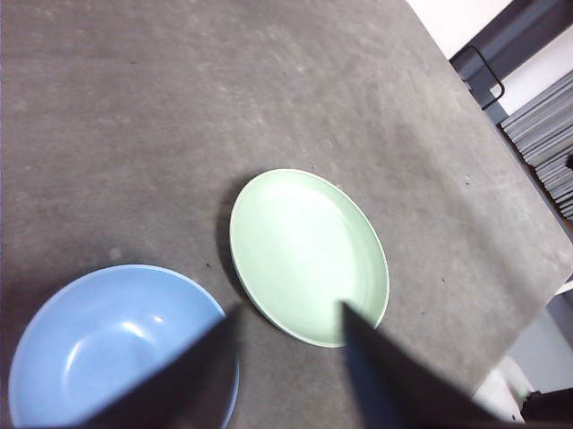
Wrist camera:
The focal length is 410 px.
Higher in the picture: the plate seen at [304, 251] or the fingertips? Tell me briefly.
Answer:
The plate seen at [304, 251] is higher in the picture.
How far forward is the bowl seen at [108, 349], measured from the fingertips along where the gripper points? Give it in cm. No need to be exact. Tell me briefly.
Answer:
14 cm along the approach axis.
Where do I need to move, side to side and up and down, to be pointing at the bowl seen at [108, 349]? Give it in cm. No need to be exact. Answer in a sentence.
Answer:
I'd say 13 cm to the left and 12 cm down.
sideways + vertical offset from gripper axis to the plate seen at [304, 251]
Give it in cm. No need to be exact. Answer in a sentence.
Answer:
To center the plate seen at [304, 251] on the tool axis, the gripper moves 1 cm to the right and 12 cm down.
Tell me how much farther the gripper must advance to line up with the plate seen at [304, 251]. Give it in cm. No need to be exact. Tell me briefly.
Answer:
29 cm or so.
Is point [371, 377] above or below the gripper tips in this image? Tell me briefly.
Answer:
Point [371, 377] appears below the gripper tips in the image.
